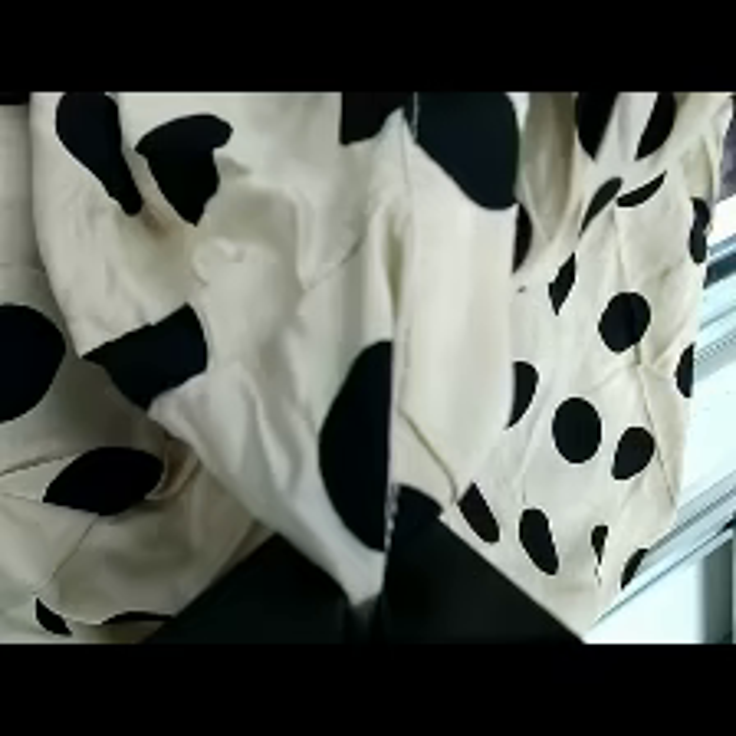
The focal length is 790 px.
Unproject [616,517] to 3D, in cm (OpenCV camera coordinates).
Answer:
(12.8, 6.4, 37.0)

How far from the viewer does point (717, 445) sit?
41.3 centimetres

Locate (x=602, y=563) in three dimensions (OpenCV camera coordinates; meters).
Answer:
(0.124, 0.087, 0.376)

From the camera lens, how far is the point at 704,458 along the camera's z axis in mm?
410

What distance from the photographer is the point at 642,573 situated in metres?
0.405

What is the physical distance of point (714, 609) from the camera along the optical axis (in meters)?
0.461

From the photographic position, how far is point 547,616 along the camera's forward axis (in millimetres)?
115

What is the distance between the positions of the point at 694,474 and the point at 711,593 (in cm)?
8.8

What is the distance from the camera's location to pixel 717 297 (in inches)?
15.22

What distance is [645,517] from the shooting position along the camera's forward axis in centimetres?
38.3

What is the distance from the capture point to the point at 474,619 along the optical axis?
0.112 metres

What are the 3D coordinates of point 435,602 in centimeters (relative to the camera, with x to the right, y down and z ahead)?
(1.4, 3.3, 11.8)

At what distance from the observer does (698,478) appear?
16.26 inches
